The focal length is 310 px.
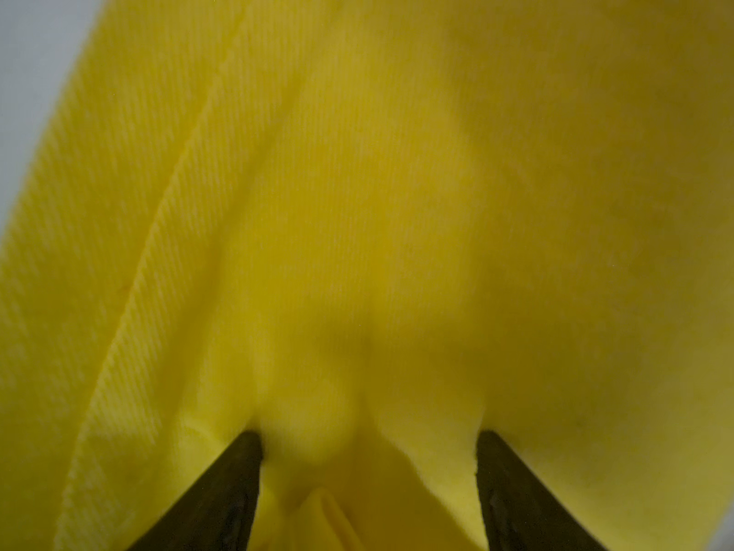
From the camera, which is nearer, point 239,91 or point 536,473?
point 239,91

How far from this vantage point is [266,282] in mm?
81

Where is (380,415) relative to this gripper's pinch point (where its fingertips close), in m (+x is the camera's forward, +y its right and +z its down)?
(-0.005, 0.004, -0.013)

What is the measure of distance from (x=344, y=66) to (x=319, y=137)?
0.01m

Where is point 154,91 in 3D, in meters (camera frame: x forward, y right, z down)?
(0.065, -0.045, -0.036)

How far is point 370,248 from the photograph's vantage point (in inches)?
3.17

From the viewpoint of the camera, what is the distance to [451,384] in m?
0.09

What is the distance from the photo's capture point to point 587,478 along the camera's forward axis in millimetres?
91

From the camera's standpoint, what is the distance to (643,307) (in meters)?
0.08

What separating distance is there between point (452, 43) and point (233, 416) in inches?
4.07

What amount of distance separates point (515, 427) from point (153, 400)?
0.325 feet

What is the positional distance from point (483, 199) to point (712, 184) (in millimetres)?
58

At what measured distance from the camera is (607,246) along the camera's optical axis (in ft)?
0.27

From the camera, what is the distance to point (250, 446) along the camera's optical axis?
0.09 metres

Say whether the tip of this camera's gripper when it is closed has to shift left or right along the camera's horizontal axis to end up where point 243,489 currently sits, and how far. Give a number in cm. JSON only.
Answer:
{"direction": "left", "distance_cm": 3.3}

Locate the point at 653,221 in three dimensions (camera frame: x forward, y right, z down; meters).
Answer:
(0.080, 0.075, -0.013)

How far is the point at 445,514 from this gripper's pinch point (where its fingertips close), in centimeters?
3.0

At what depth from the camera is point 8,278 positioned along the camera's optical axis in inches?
2.44

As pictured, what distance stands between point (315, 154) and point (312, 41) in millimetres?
22

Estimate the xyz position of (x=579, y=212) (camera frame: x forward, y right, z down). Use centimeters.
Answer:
(8.0, 5.6, -1.5)

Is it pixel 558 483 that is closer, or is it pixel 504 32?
pixel 504 32

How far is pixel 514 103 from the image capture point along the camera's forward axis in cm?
7.3
